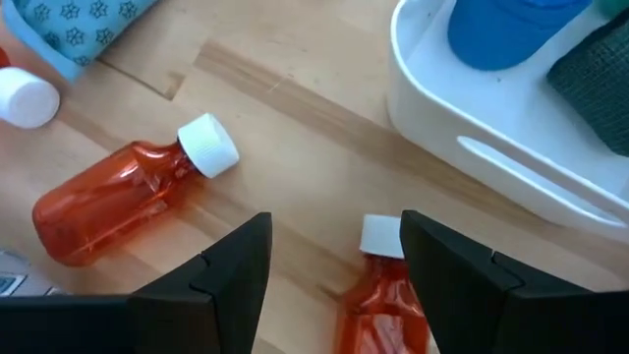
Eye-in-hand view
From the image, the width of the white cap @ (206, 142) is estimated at 0.9 inches.
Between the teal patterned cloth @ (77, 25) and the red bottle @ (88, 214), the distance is 4.1 inches.
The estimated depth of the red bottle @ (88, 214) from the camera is 6.2 inches.
